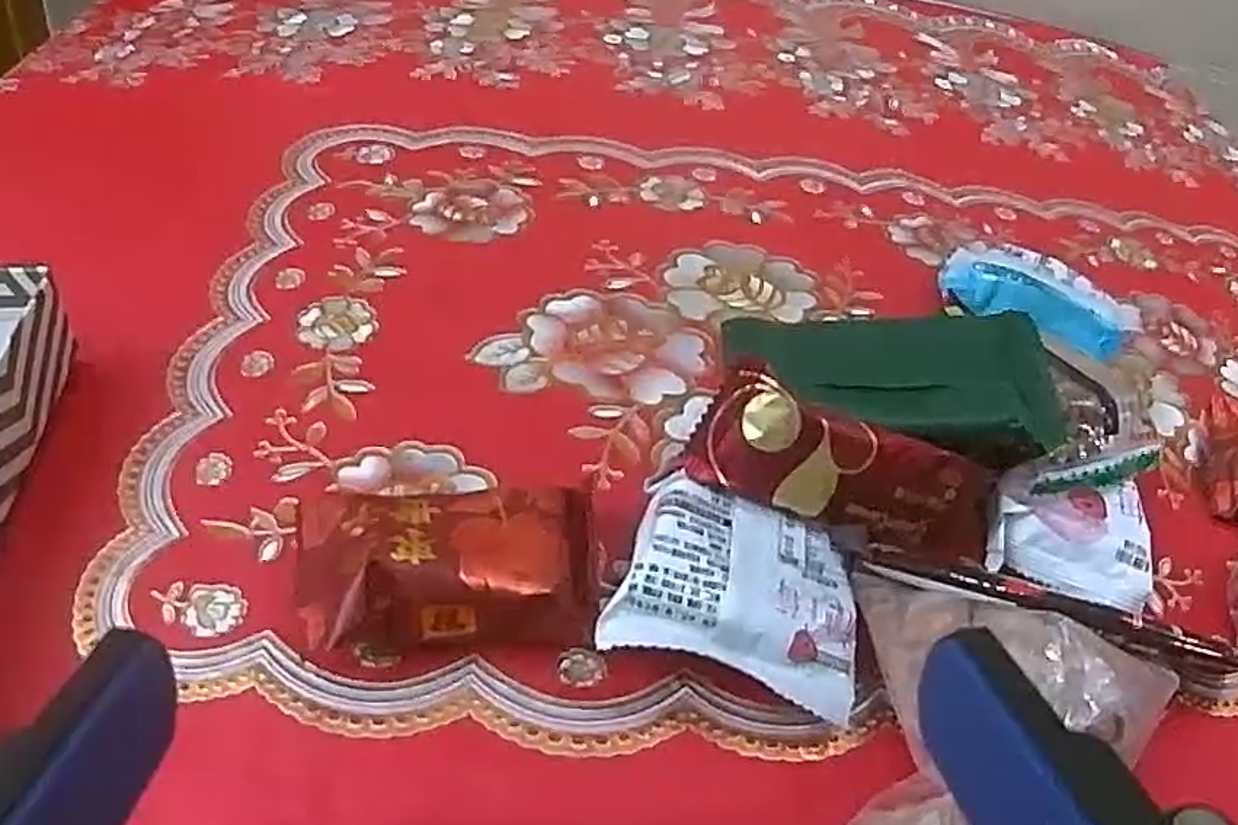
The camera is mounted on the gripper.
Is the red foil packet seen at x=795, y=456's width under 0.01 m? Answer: nope
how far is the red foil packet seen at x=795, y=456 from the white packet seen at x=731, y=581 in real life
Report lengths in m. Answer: 0.035 m
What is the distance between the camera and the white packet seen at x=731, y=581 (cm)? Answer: Around 20.0 cm.
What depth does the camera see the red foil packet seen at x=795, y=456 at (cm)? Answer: 21.1 cm or so.
